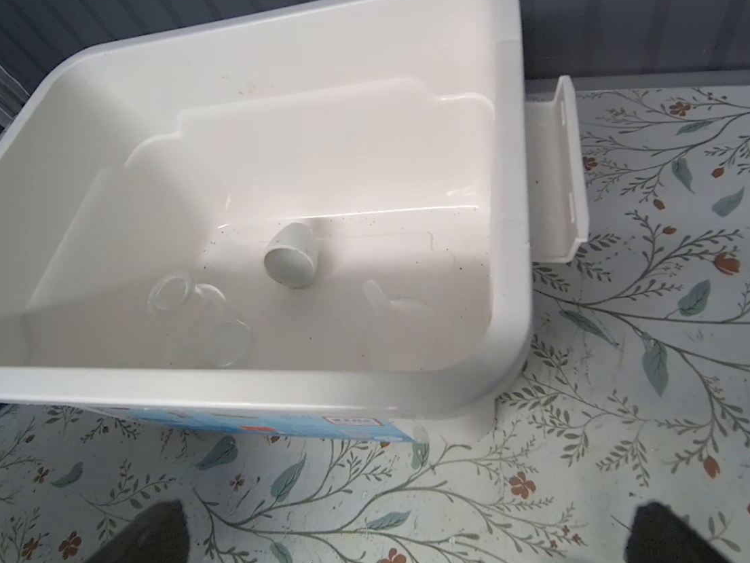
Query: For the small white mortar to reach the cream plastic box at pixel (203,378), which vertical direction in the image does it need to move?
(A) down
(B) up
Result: (A)
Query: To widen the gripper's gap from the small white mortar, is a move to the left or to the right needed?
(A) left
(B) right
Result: (B)
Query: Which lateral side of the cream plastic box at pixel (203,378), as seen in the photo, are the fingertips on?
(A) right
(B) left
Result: (A)
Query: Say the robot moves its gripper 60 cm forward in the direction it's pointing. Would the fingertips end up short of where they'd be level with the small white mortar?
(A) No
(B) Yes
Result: (A)
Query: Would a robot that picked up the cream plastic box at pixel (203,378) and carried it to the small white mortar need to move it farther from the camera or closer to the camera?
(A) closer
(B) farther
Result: (B)
